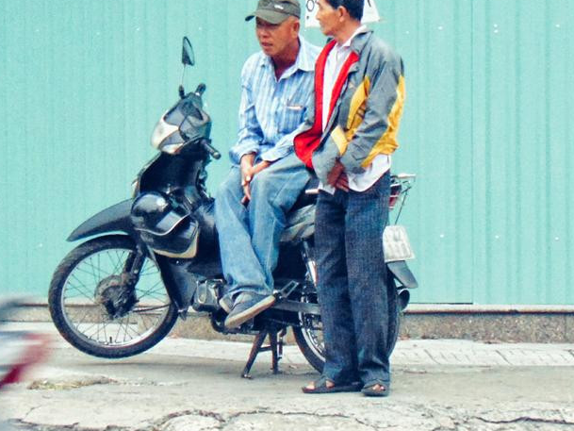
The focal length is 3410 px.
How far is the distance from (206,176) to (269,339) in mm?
1097

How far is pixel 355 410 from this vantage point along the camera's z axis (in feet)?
49.2

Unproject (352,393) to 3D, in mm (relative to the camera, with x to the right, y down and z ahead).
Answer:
(303, 830, 15904)

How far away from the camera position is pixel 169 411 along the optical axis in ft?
49.2

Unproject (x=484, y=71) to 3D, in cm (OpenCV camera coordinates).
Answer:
(110, -80, 1896)

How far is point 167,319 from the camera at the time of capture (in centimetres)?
1763

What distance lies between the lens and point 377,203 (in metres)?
15.9

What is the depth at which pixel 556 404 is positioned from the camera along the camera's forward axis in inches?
596

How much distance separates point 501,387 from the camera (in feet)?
52.9

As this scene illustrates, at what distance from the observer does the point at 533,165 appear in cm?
1902

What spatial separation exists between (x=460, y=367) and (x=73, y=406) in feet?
9.34

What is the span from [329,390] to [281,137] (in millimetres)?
1608

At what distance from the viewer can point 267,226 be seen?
16537mm

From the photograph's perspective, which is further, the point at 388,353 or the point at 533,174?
the point at 533,174

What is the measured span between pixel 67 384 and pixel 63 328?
1268 mm

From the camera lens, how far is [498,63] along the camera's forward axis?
746 inches

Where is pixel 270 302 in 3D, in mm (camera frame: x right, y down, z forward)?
(-81, 413, 16263)

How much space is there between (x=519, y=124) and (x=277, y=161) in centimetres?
260

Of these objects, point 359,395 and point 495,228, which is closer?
point 359,395

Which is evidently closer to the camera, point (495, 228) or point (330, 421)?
point (330, 421)

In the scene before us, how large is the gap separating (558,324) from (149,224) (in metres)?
2.95
